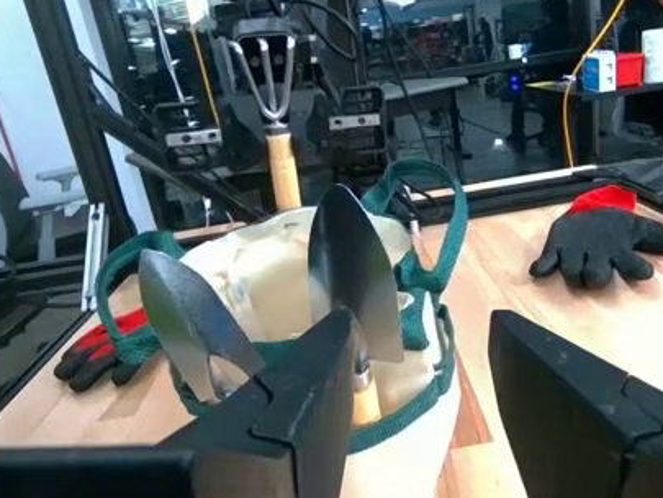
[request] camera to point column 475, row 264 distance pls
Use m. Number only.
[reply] 0.62
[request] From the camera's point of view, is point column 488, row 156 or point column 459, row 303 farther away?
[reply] point column 488, row 156
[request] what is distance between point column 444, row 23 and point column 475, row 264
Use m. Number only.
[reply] 3.55
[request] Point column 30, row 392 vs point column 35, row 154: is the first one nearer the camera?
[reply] Yes
